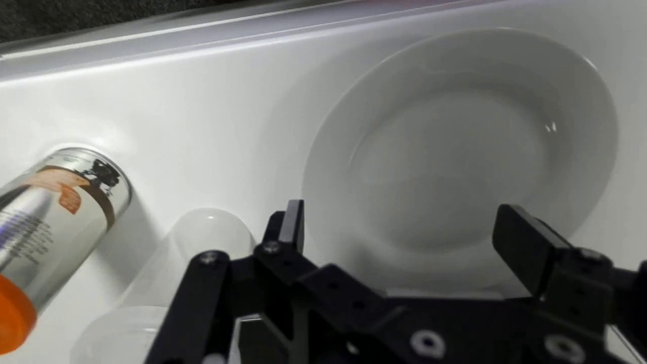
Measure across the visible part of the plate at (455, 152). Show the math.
True size: about 24.2 cm
Edges: (308, 158), (613, 166)
Apparent size = sqrt((613 - 308)^2 + (166 - 158)^2) = 305 px
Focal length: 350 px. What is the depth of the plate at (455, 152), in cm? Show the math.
Distance from the camera = focal length * true size / apparent size = 350 * 24.2 / 305 = 27.8 cm
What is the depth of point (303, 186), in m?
0.274
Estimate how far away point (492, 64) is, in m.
0.234
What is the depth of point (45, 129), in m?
0.273
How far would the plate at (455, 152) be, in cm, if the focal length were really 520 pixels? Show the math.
Distance from the camera = focal length * true size / apparent size = 520 * 24.2 / 305 = 41.3 cm
